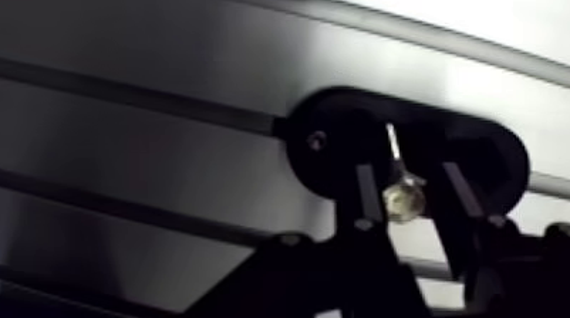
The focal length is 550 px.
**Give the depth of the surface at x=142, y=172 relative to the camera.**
From where the picture was taken, the surface at x=142, y=172 is about 22.4 cm away.

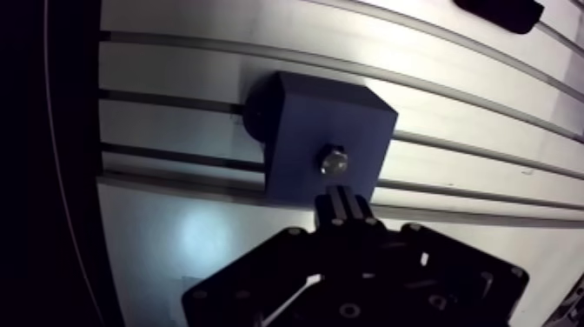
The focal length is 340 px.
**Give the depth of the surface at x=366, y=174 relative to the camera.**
From where the picture was taken, the surface at x=366, y=174 is about 22.1 cm away.

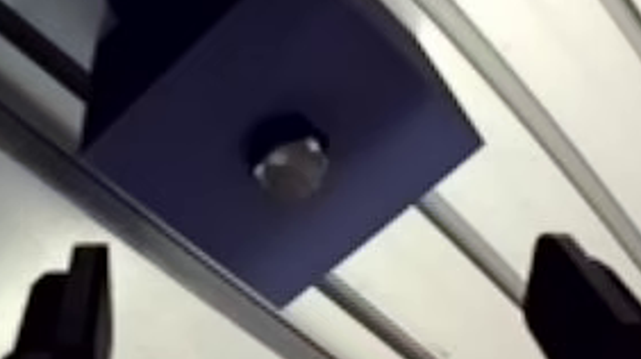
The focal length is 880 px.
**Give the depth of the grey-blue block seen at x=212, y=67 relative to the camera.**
From where the picture was taken, the grey-blue block seen at x=212, y=67 is about 20.3 cm away.

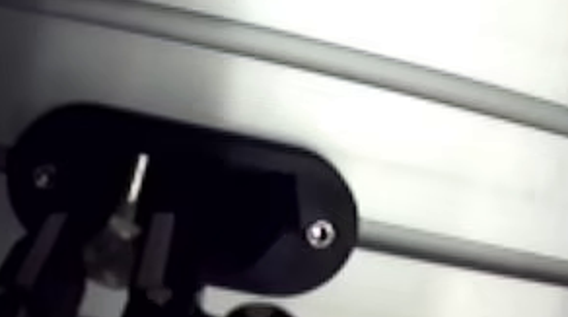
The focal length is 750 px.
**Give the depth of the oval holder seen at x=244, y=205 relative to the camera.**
From where the picture was taken, the oval holder seen at x=244, y=205 is about 20.5 cm away.

